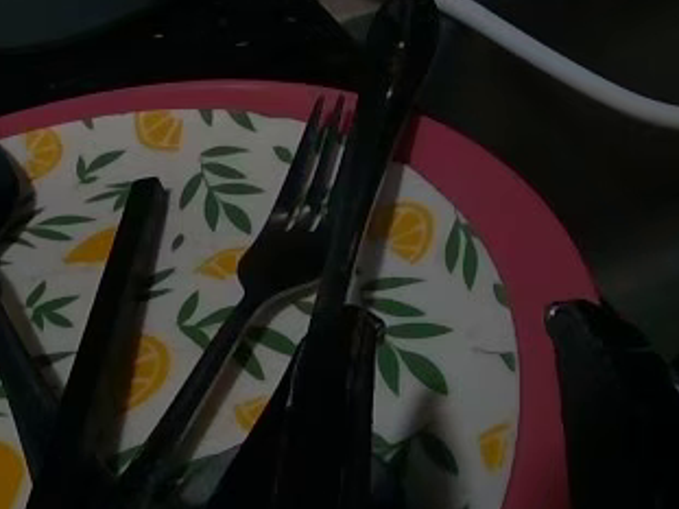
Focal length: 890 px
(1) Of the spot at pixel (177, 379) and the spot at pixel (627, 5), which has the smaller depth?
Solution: spot at pixel (177, 379)
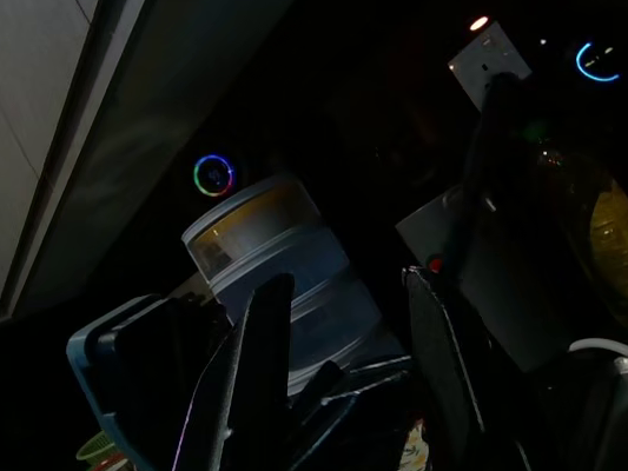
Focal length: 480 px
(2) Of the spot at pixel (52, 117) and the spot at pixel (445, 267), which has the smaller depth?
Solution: spot at pixel (445, 267)
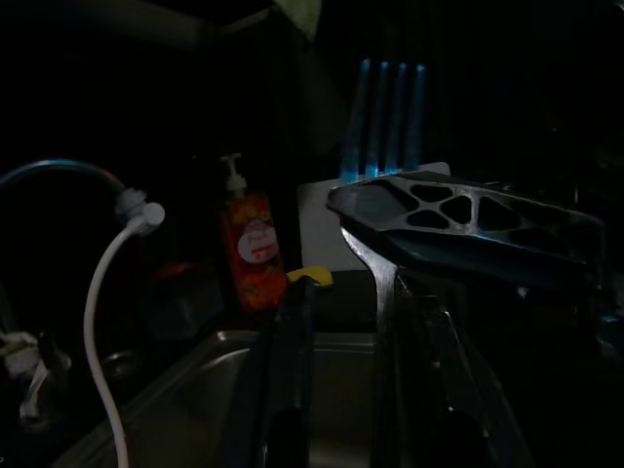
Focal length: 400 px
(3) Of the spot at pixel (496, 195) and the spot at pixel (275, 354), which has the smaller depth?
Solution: spot at pixel (275, 354)
